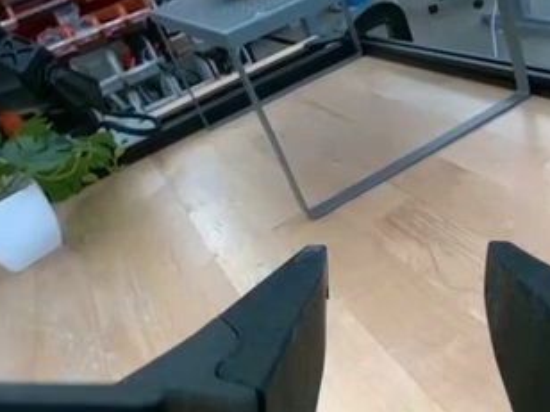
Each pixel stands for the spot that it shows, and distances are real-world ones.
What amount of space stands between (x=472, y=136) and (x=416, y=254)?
0.15 meters

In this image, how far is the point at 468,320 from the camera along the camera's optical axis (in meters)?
0.30

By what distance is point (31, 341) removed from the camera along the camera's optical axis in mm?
449

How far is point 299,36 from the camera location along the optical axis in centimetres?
80.8

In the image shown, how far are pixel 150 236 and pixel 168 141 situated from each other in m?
0.22

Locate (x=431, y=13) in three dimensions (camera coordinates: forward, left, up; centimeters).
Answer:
(344.1, -97.3, 120.0)

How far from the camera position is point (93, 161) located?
616mm

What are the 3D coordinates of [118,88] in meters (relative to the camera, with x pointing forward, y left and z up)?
(2.098, 0.545, 0.419)

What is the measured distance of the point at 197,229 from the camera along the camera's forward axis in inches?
19.68

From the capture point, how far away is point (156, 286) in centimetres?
44.6

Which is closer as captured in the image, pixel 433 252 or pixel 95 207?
pixel 433 252

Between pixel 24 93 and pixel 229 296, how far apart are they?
1.197 ft

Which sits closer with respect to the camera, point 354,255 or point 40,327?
point 354,255

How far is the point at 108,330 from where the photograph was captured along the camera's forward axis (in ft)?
1.38

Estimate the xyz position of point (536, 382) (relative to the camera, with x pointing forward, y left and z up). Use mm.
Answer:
(80, -37, -25)

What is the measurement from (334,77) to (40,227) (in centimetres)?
37.0

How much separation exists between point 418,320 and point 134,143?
487 mm

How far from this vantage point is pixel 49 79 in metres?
0.64

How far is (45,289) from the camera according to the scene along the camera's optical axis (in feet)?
1.68

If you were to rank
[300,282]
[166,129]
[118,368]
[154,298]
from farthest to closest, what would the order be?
1. [166,129]
2. [154,298]
3. [118,368]
4. [300,282]

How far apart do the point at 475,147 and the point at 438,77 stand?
17.1cm

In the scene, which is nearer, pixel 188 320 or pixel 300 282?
pixel 300 282

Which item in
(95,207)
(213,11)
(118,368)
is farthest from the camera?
(95,207)
